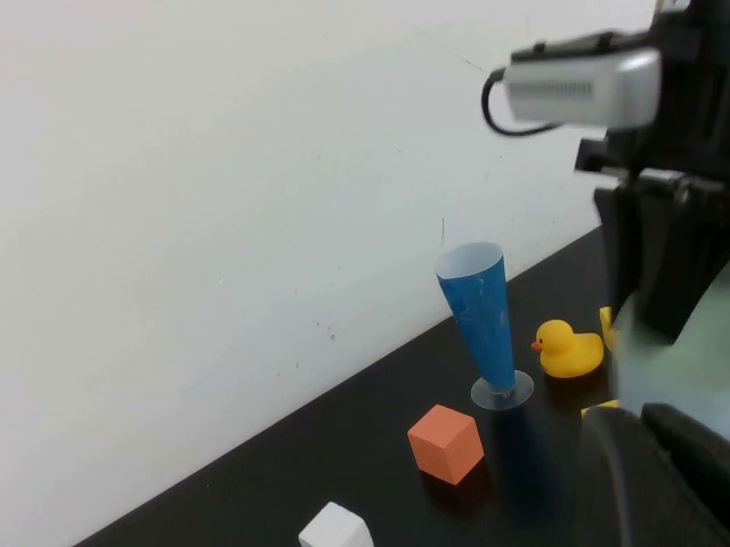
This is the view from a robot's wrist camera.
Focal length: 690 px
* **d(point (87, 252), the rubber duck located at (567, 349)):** 0.39 m
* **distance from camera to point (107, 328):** 0.56 m
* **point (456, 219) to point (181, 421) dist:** 0.34 m
